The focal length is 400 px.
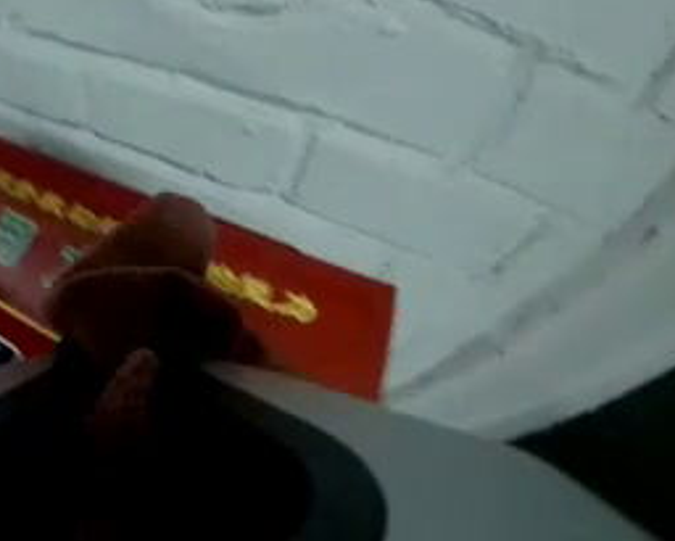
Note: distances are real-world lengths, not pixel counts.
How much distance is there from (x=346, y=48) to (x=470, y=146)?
0.066m

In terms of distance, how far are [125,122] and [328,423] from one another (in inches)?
7.02

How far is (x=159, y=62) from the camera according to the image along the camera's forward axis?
0.489 feet

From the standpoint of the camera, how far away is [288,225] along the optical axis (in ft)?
0.760

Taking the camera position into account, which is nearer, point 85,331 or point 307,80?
point 85,331

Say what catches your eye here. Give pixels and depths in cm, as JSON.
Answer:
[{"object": "brown cloth", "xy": [138, 302], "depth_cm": 9.6}]

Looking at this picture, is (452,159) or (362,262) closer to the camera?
(452,159)

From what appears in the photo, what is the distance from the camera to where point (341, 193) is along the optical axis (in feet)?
0.677

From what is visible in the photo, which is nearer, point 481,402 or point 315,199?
point 315,199

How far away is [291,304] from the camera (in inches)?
5.56

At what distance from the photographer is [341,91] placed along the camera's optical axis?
0.518 feet

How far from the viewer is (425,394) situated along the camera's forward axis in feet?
1.241

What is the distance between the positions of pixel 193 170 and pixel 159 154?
2.2cm

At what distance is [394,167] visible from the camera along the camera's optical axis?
0.618ft

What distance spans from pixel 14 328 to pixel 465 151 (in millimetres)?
187

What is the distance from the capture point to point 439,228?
0.217 meters

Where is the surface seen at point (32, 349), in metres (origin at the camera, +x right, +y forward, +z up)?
(-0.092, 0.103, -0.031)

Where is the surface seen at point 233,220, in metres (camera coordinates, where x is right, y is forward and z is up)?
(-0.060, 0.234, 0.029)
